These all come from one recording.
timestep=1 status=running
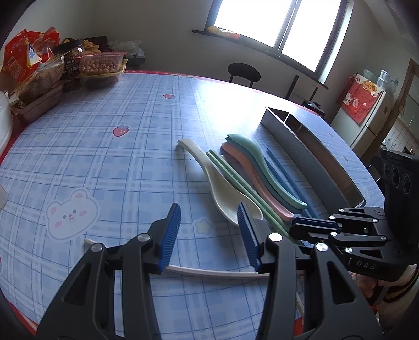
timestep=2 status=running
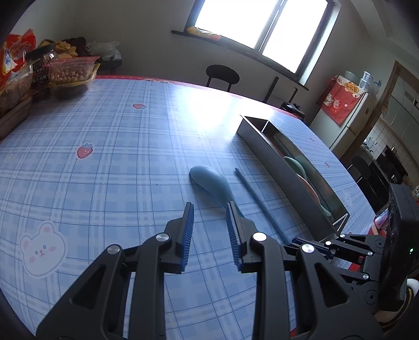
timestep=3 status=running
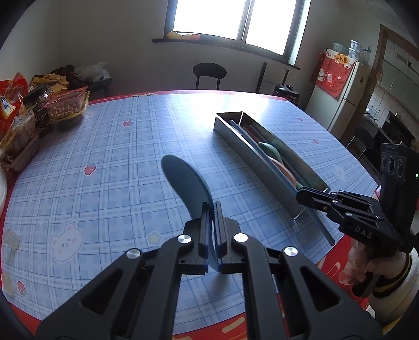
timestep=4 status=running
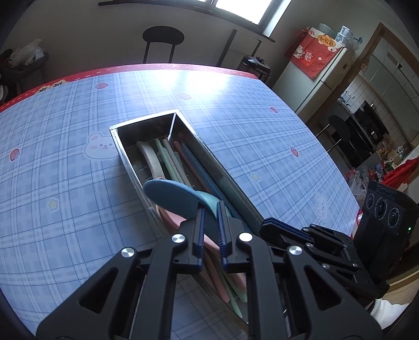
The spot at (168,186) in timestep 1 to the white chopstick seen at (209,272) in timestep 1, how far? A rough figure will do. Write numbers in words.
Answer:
four inches
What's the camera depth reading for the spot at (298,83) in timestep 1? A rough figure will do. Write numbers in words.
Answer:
fifty-one inches
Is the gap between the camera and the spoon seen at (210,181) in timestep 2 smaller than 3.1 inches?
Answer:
no
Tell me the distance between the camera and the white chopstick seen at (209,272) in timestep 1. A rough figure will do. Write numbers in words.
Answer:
four inches
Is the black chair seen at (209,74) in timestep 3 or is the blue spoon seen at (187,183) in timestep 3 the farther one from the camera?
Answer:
the black chair
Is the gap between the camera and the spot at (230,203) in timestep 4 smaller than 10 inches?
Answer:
yes
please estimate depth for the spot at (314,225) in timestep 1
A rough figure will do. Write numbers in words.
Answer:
five inches
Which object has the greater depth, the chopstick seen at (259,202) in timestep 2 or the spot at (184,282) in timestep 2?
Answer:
the chopstick seen at (259,202) in timestep 2
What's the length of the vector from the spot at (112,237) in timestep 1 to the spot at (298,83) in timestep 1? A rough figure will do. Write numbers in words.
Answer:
seventy inches
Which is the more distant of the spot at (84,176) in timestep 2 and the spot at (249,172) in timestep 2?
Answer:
the spot at (249,172) in timestep 2
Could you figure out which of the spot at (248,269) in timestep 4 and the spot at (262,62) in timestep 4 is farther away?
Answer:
the spot at (262,62) in timestep 4
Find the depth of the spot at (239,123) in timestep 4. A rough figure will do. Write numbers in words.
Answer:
twelve inches
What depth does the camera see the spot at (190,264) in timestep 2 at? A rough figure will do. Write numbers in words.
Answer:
five inches
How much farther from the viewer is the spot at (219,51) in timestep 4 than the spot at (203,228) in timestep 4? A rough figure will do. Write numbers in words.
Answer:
forty-one inches
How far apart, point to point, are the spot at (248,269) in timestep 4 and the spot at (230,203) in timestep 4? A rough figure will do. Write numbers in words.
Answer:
five inches
